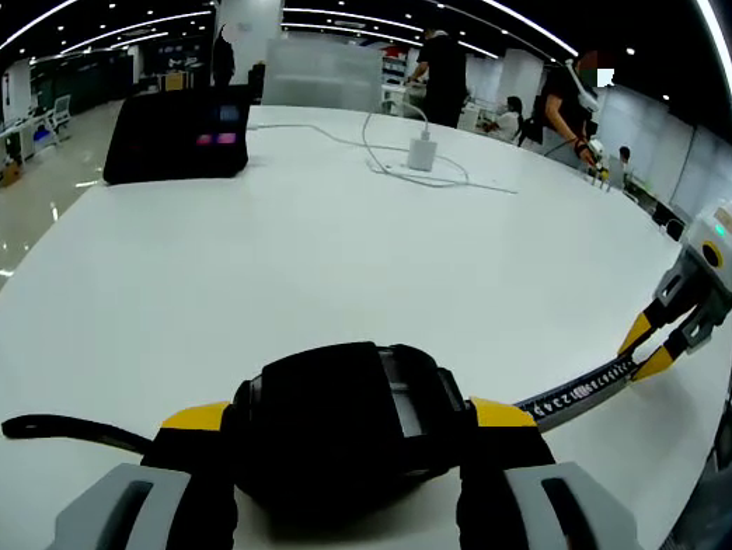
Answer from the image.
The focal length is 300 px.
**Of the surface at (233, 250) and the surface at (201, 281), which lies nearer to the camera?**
Pretty sure it's the surface at (201, 281).

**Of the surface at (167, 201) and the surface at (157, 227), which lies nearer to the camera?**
Pretty sure it's the surface at (157, 227).

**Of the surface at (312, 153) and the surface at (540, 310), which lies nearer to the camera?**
Pretty sure it's the surface at (540, 310).

